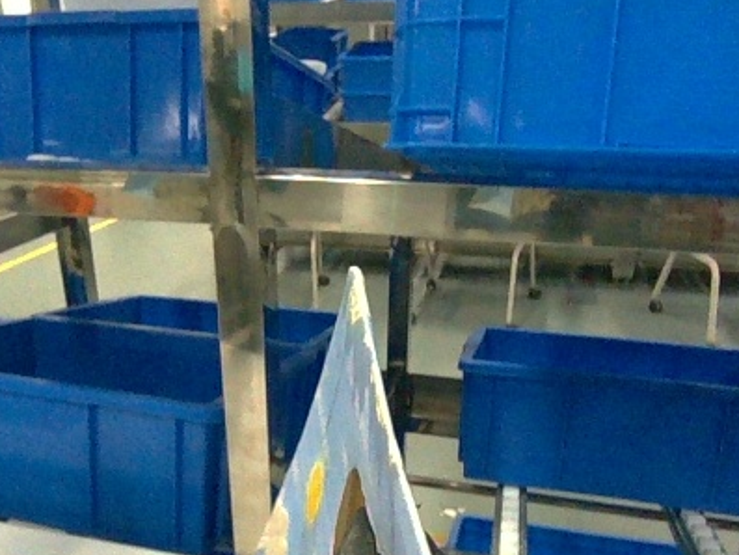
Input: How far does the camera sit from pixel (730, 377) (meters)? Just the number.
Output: 1.219
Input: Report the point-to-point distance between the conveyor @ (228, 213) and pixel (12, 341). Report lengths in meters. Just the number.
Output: 0.688
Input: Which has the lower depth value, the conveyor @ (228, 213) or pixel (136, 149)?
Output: conveyor @ (228, 213)
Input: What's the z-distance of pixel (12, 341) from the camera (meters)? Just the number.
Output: 1.073
